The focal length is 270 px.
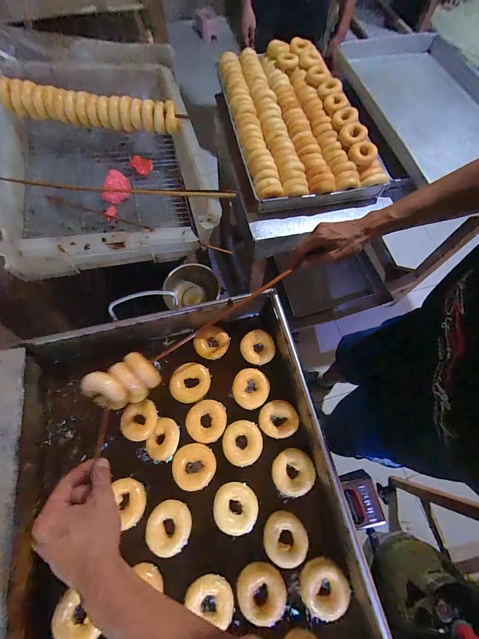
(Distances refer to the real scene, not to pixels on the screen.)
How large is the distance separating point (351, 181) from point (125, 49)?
2.523 ft

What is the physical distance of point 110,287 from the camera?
32.87 inches

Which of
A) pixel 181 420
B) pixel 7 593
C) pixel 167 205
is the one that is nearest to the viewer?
pixel 7 593

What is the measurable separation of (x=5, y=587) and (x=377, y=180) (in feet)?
3.453

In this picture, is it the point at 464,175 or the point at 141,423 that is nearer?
the point at 464,175

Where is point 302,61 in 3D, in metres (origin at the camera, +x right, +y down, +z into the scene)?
(0.208, -0.855, 0.889)

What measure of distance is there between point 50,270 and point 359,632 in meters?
0.870

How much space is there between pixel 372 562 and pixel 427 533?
0.386 m

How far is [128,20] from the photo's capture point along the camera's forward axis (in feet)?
3.460

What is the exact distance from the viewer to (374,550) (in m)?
0.864

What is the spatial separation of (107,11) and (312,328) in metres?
1.517

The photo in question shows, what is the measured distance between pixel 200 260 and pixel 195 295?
168mm

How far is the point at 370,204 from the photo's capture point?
76.8 cm

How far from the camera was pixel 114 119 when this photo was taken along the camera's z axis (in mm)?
703

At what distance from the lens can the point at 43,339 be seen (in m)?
0.466

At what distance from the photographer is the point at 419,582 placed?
2.500 ft

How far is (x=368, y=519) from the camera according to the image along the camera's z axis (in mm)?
561

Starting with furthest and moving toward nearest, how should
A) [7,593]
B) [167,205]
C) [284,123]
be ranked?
[284,123]
[167,205]
[7,593]

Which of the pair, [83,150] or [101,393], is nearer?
[101,393]

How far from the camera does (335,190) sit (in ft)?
2.331

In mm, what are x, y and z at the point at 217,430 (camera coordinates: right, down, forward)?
(-41, 206, 498)

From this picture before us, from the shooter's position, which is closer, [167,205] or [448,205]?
[448,205]

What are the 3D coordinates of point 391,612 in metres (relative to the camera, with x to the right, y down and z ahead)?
(0.406, 0.783, 0.716)
